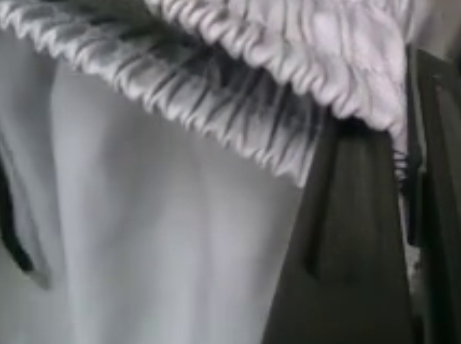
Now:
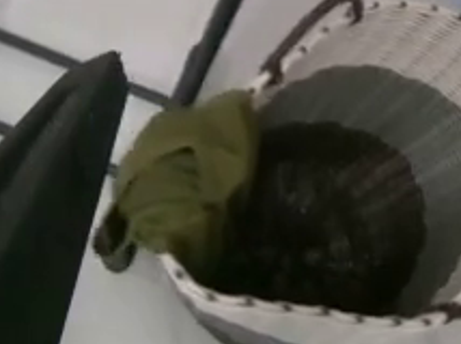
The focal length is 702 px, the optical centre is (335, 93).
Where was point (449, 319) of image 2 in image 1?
out of view
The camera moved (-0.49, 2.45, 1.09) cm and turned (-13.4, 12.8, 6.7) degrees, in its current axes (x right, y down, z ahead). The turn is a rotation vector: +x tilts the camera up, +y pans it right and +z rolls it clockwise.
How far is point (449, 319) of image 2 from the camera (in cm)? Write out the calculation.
Match in image 1: out of view, so can't triangulate
Depth by eye ≈ 65.9 cm
